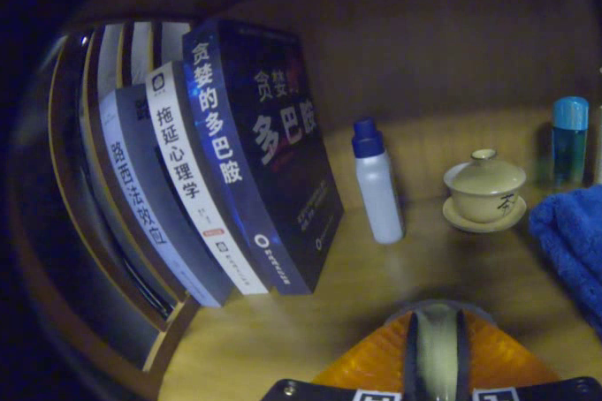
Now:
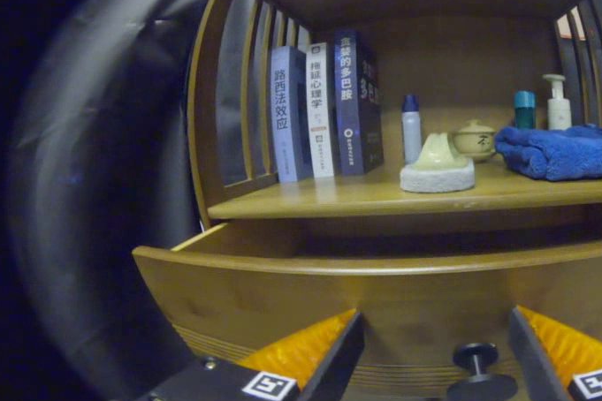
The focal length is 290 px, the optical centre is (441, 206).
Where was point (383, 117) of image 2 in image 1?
[328, 145]
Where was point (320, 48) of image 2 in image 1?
[164, 76]
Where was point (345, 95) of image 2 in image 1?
[228, 174]
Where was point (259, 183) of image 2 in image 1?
[180, 335]
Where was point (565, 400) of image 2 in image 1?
on the gripper
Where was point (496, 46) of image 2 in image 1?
[510, 5]
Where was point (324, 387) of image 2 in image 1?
on the gripper
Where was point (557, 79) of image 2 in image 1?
out of view
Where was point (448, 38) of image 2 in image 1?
out of view
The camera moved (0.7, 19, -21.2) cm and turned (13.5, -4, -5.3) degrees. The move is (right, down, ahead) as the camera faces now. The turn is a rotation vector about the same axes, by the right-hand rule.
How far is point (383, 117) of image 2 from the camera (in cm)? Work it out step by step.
Match in image 1: (328, 145)
Lens distortion: too large to triangulate
Depth ≈ 55.5 cm
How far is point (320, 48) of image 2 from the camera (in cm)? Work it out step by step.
Match in image 1: (164, 76)
Lens distortion: too large to triangulate
Depth ≈ 36.3 cm
